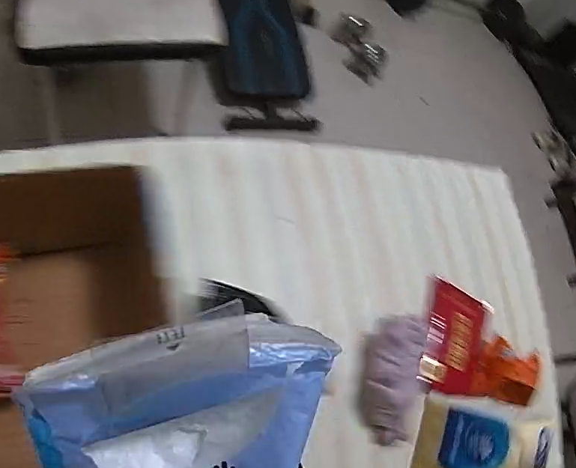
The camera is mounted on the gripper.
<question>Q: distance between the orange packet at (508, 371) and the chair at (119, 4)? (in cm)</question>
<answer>91.8 cm</answer>
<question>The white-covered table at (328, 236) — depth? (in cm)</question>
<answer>42.4 cm</answer>
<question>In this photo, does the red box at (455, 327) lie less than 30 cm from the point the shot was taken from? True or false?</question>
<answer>False</answer>
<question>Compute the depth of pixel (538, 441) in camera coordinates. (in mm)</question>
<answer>144 mm</answer>
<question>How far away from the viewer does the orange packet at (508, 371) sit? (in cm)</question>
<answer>41.1 cm</answer>
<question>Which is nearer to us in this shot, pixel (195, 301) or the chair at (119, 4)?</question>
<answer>Pixel (195, 301)</answer>
